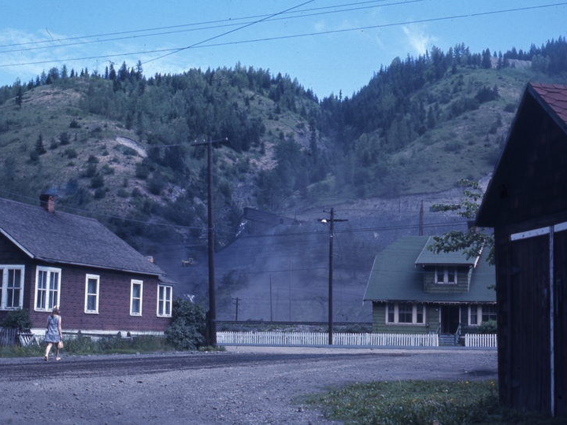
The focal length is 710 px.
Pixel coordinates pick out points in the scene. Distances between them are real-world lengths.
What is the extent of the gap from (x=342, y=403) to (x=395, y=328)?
42.6 meters

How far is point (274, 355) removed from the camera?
3297cm

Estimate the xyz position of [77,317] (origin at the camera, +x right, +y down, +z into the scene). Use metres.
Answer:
(-9.78, 4.99, 33.65)

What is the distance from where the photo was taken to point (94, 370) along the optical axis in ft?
60.2

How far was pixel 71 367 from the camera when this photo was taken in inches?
754

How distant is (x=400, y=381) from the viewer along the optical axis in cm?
1677

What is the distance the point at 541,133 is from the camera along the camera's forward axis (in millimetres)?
11617

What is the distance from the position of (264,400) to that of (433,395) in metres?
3.12

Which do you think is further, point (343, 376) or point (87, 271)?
point (87, 271)

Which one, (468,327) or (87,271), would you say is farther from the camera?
(468,327)

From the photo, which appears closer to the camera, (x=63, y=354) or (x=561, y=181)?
(x=561, y=181)

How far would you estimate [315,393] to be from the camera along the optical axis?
1431 centimetres

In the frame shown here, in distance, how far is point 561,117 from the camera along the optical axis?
1038 cm

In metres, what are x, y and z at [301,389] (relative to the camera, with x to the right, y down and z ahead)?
(0.38, 3.80, 15.20)

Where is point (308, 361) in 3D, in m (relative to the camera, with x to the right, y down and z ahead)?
(0.92, 5.53, 26.32)

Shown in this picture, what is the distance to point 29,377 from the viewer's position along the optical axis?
15250 mm

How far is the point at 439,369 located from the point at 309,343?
30.7 m

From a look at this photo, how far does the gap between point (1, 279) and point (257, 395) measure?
20587mm

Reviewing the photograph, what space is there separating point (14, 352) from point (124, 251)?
13.8 m

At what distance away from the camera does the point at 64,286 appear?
32803mm

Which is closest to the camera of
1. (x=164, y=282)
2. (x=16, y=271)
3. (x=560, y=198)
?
(x=560, y=198)

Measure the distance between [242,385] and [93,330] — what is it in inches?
820

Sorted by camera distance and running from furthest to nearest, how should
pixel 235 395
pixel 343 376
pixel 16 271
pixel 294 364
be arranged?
pixel 16 271 → pixel 294 364 → pixel 343 376 → pixel 235 395
